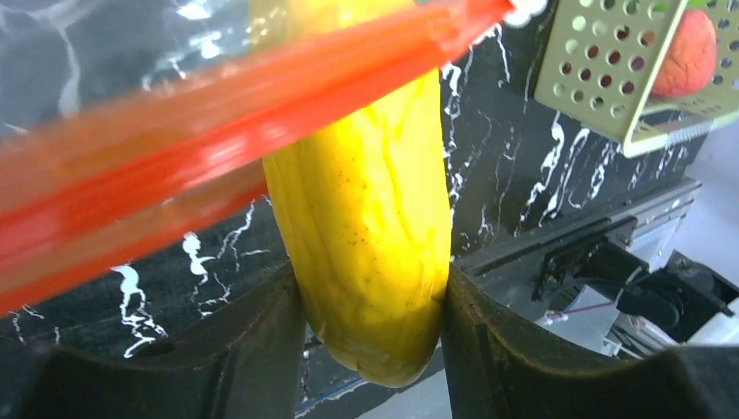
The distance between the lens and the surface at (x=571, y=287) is fifty-seven centimetres.
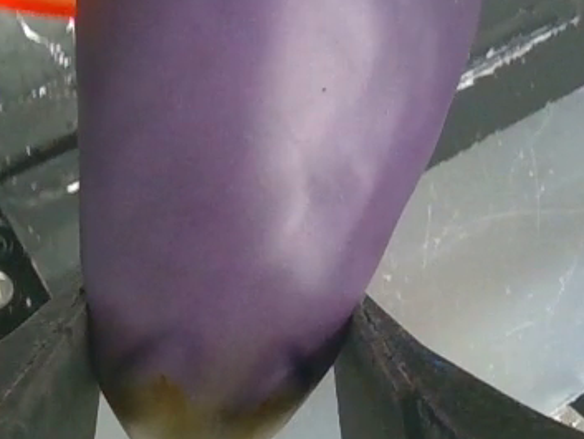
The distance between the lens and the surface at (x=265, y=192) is eleven centimetres.
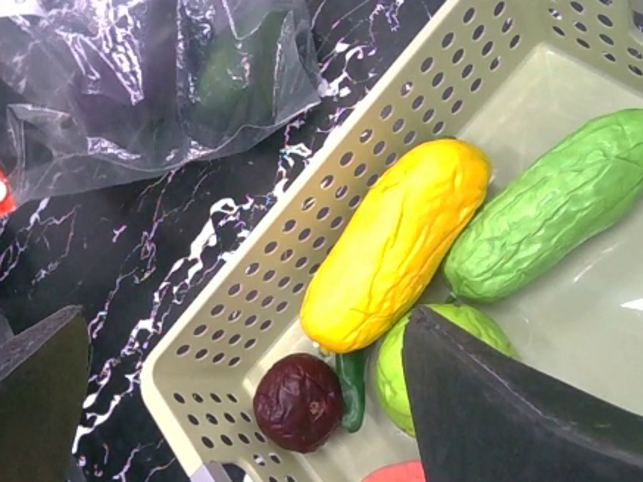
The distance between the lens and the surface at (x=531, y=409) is nine centimetres.
